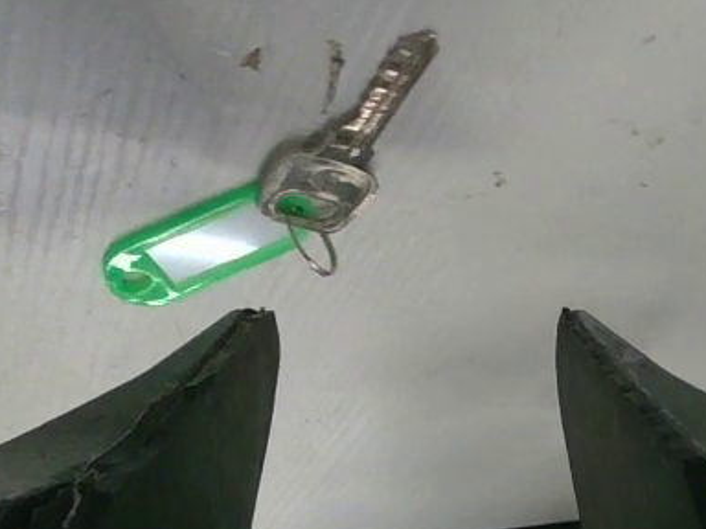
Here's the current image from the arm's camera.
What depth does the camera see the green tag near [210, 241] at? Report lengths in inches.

6.4 inches or so.

